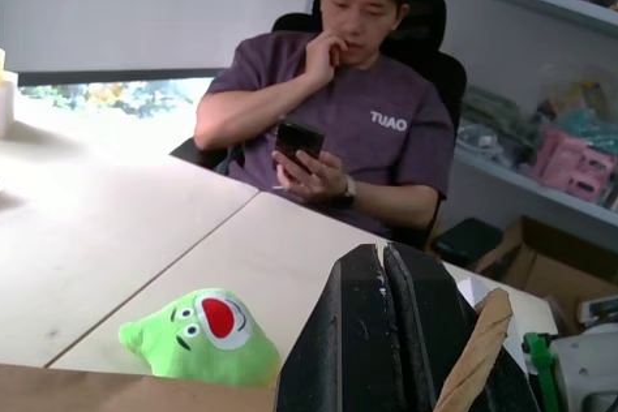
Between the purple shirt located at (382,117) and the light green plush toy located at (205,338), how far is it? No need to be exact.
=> about 82 centimeters
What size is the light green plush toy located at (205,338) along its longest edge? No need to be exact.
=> about 10 centimeters
